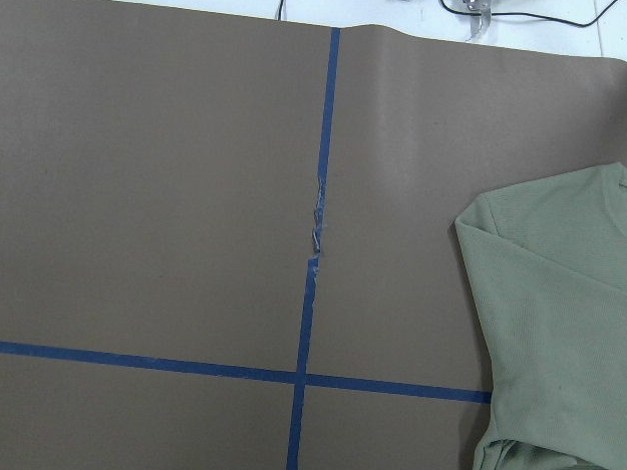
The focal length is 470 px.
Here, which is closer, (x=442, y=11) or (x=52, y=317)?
(x=52, y=317)

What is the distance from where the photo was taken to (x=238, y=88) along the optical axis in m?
0.515

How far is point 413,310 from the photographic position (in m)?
0.446

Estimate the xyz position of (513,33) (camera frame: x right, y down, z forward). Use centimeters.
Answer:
(30.1, -30.5, 70.6)

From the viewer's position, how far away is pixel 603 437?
41.4cm

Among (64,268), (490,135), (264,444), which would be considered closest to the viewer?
(264,444)

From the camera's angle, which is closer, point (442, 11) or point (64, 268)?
point (64, 268)

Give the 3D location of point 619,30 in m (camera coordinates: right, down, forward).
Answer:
(0.473, -0.317, 0.719)

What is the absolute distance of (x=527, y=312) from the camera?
45.1cm

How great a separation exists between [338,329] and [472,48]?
0.369 meters

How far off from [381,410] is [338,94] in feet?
1.088

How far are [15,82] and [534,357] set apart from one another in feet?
1.968

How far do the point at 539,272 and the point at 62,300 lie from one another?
457 mm

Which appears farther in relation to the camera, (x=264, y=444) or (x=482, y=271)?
(x=482, y=271)

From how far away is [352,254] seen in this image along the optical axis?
0.461 metres

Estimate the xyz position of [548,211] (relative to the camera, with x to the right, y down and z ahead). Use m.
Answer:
(0.245, -0.024, 0.487)

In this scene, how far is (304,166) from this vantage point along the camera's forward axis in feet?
1.603

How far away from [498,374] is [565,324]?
8.7 centimetres

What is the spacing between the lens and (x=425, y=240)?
47.0 cm

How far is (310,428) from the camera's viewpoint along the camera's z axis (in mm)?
406

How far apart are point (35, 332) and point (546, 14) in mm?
805

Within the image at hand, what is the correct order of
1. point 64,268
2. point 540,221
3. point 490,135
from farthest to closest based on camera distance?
point 490,135 > point 540,221 > point 64,268

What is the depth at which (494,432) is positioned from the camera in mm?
395
